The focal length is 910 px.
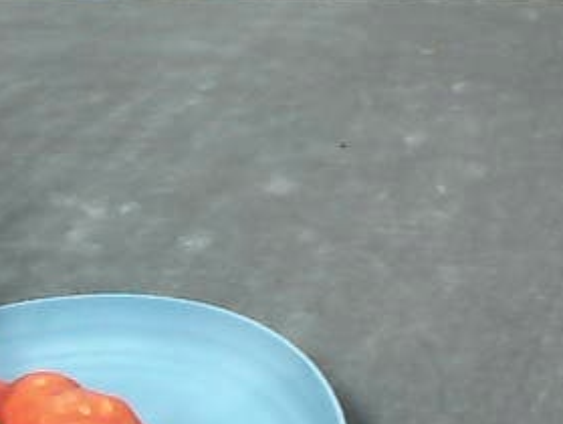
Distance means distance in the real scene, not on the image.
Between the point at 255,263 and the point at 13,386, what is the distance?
0.166 metres

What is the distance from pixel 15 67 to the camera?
0.681 metres

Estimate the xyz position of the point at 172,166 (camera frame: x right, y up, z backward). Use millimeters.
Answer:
(-58, 24, -516)

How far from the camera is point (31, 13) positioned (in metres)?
0.799

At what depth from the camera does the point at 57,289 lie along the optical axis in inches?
16.30

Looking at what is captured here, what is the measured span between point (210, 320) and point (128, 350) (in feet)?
0.112

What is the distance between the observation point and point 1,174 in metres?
0.526

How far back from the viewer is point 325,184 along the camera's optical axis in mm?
477

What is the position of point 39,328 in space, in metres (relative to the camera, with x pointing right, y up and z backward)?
(-0.089, -0.044, -0.354)

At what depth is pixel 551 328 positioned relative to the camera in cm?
34.5

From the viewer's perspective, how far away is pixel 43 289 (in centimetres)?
41.5

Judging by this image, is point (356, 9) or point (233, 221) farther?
point (356, 9)

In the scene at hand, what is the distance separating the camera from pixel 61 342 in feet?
1.158

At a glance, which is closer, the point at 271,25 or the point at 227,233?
the point at 227,233

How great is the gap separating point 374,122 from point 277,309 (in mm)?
196

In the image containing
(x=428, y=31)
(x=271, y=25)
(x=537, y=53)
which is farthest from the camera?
(x=271, y=25)

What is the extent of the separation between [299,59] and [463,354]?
0.352 m

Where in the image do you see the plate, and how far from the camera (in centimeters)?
[241,400], 31.8 centimeters
